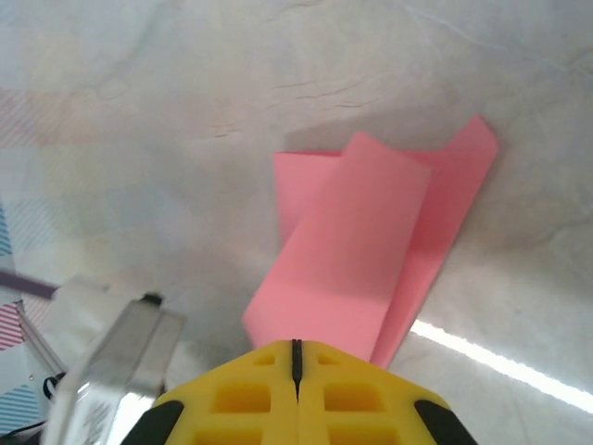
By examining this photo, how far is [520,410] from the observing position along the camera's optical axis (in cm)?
11.0

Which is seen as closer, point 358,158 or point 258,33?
point 358,158

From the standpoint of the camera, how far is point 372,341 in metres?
0.123

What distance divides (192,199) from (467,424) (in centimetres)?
16.2

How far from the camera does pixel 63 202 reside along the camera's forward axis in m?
0.347

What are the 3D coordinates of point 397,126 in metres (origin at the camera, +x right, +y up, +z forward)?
(0.034, 0.031, 0.116)

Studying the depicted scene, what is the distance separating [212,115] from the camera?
17.5 cm

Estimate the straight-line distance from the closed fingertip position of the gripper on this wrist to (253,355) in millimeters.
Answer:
16

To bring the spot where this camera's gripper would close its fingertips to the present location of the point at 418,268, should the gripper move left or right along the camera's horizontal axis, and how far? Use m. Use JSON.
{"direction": "right", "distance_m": 0.039}

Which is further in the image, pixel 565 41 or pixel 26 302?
pixel 26 302

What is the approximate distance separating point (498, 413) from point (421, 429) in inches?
3.19

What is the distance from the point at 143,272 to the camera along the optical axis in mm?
262

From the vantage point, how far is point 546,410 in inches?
4.14

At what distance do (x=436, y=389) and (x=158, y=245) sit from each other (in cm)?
18.3

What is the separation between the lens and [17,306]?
628 millimetres

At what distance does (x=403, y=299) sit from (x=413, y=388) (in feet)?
0.189

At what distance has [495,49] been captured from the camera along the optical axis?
94 millimetres

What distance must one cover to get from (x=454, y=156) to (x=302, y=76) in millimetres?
64

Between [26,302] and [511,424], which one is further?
[26,302]

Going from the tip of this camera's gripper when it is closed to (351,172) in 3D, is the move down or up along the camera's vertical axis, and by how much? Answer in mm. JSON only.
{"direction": "up", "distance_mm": 51}

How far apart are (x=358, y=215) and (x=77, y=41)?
257mm

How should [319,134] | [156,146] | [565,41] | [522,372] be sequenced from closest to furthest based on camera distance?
[565,41] < [522,372] < [319,134] < [156,146]

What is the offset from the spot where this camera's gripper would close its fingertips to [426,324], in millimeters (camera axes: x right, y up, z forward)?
(45, 1, 31)

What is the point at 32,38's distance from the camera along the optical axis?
0.310m

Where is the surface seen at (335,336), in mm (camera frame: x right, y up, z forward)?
(15, -39, 125)

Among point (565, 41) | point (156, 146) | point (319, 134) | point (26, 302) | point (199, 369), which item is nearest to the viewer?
point (565, 41)

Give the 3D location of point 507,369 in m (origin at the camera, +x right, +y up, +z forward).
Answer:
(0.065, -0.044, 0.110)
